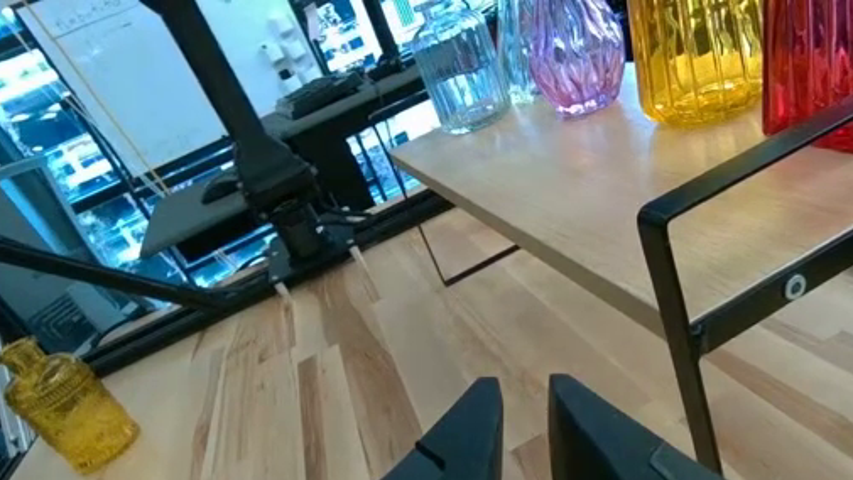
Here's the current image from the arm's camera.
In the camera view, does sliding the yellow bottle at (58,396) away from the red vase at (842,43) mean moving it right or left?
left
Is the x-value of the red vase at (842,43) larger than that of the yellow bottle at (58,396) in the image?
yes
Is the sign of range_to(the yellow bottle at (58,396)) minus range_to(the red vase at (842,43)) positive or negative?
positive
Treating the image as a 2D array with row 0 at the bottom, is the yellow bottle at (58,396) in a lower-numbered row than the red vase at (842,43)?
yes
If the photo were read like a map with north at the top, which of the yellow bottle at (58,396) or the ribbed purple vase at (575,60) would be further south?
the yellow bottle
